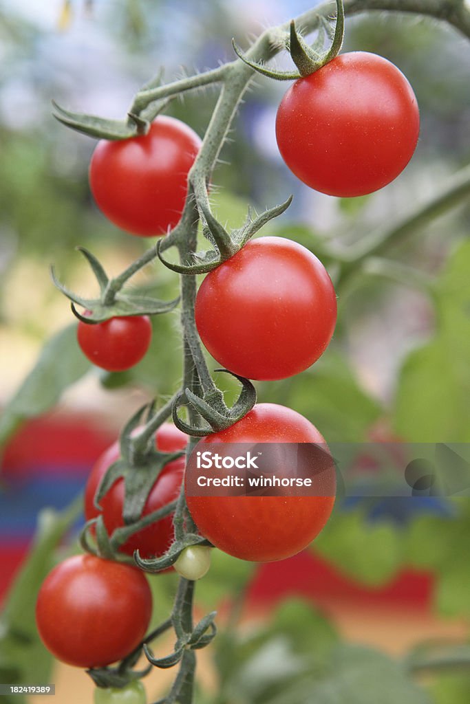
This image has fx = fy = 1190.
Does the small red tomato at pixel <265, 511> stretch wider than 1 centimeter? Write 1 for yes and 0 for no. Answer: 1
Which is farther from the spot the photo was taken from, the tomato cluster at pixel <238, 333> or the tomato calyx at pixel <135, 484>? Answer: tomato calyx
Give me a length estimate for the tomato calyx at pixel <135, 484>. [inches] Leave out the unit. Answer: 1.4
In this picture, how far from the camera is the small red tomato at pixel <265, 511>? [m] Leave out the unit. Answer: 0.218
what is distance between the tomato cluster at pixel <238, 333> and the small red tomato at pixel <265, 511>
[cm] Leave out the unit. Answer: 3.3
